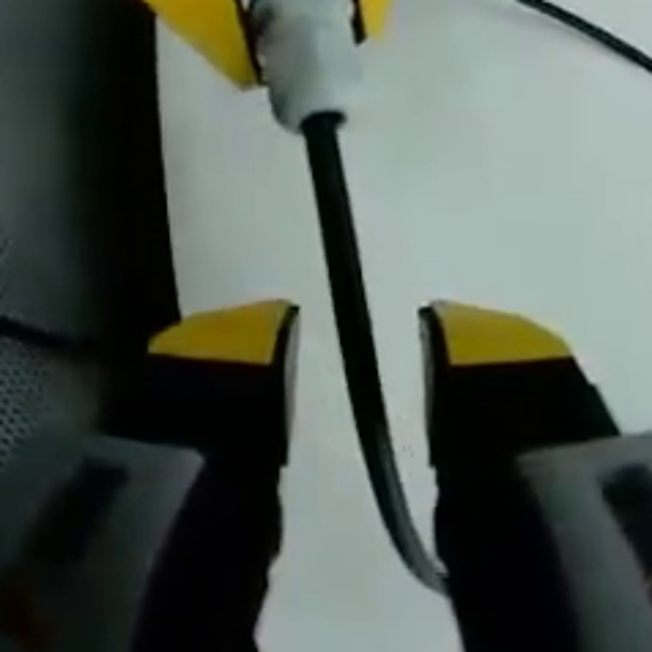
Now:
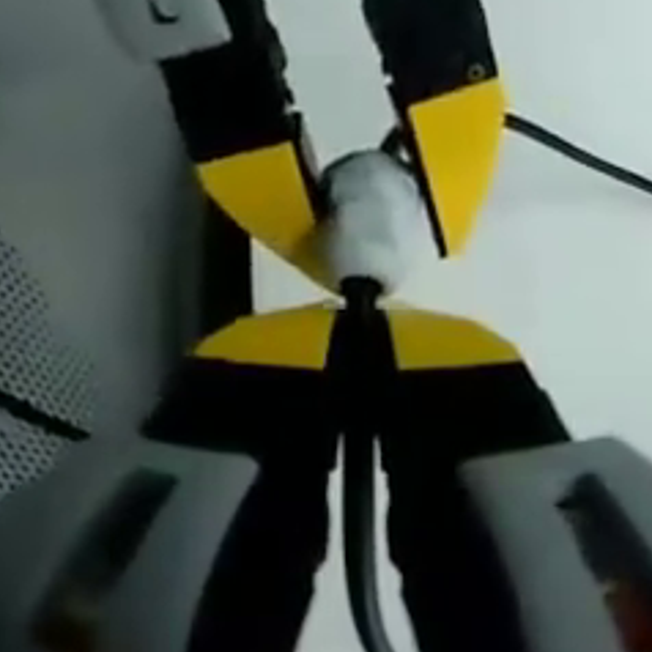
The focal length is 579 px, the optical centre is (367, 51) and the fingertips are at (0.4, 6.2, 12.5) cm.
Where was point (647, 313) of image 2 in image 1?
[578, 158]
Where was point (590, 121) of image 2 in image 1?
out of view
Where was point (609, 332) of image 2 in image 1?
[539, 175]
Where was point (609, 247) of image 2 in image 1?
[535, 84]
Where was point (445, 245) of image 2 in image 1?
[362, 24]
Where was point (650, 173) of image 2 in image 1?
[572, 10]
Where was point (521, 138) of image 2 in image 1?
out of view
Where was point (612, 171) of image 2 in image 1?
[535, 3]
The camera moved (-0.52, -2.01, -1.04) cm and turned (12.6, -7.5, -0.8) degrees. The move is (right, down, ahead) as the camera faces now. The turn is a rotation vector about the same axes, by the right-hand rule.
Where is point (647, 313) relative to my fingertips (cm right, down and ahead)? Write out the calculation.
In image 1: (578, 158)
Lens distortion: too large to triangulate
Depth ≈ 23.2 cm
Right of the camera ≈ 13.4 cm
Down from the camera ≈ 12.5 cm
Offset = (right, down, depth) - fingertips = (13.4, 12.5, 23.2) - (0.4, 6.2, 12.5) = (13.0, 6.3, 10.7) cm
Between the fingers? no
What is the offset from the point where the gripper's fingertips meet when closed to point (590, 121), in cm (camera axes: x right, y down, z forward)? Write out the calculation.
In image 1: out of view, so can't triangulate
Depth ≈ 30.6 cm
Right of the camera ≈ 12.5 cm
Down from the camera ≈ 4.0 cm
Offset = (right, down, depth) - fingertips = (12.5, 4.0, 30.6) - (0.4, 6.2, 12.5) = (12.1, -2.2, 18.1) cm
Between the fingers? no
